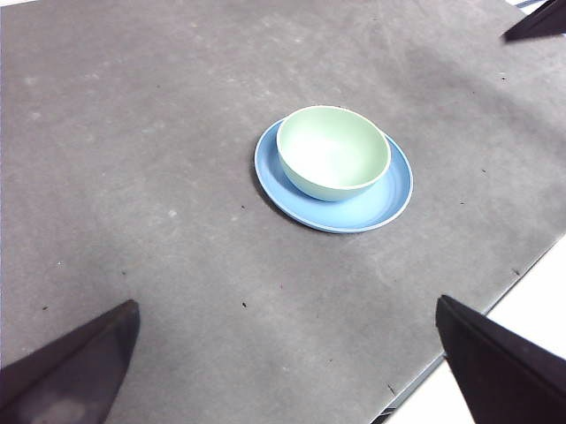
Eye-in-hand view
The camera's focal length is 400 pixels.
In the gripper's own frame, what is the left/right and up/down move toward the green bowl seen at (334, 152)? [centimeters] The alignment correction needed for the green bowl seen at (334, 152) in the gripper frame is 6.1 centimetres to the right and 4.4 centimetres down.
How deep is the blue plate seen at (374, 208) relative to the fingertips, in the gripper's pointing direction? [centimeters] About 35.8 centimetres along the axis.
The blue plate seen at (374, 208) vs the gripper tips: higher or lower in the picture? The blue plate seen at (374, 208) is higher in the picture.
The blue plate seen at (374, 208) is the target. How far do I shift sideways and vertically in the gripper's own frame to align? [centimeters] Move 10.3 centimetres to the right and 9.6 centimetres down.
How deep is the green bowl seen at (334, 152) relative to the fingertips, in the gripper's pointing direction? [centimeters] About 43.9 centimetres along the axis.
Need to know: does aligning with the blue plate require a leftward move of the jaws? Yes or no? no
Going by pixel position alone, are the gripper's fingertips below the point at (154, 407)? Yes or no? No.
